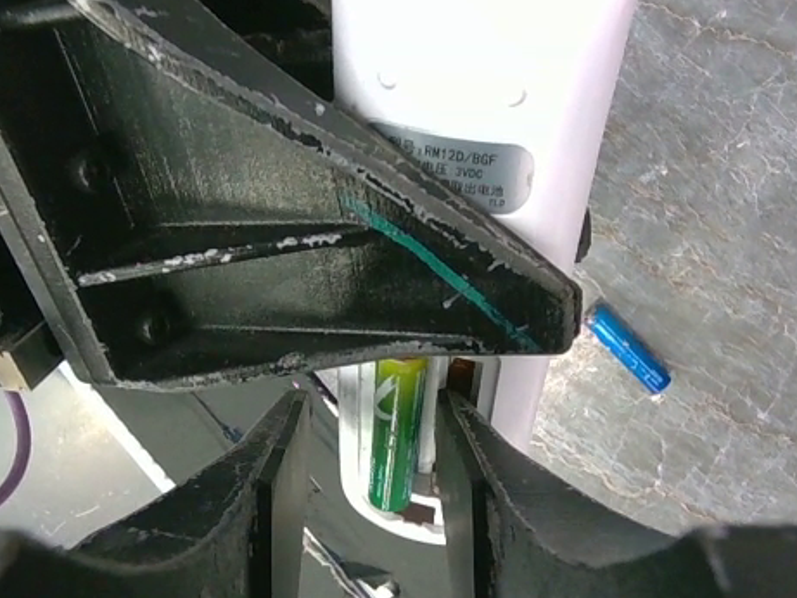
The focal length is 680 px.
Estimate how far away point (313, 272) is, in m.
0.114
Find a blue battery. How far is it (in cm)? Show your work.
Pixel: (616, 336)
Opposite edges: (590, 310), (666, 386)
Span in the image = √((666 - 590)² + (386 - 310)²) = 107 px
Real span ≈ 4.3 cm
Distance = focal length × real span / span in the image = 680 × 4.3 / 107 = 27.3 cm
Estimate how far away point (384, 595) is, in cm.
36.2
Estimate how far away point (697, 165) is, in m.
0.256
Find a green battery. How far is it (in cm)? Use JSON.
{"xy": [401, 377], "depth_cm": 13.4}
